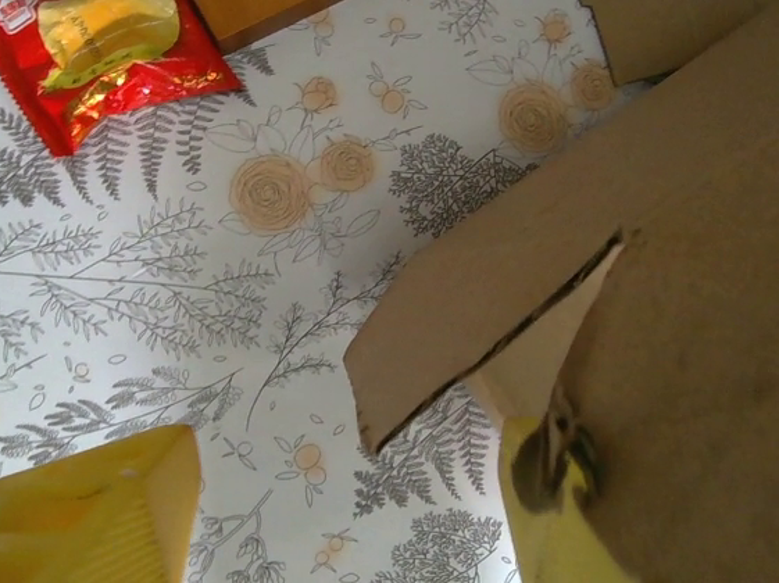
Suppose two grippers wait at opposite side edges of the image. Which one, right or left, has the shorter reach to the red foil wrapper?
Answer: Left
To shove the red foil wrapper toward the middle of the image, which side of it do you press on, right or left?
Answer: Left
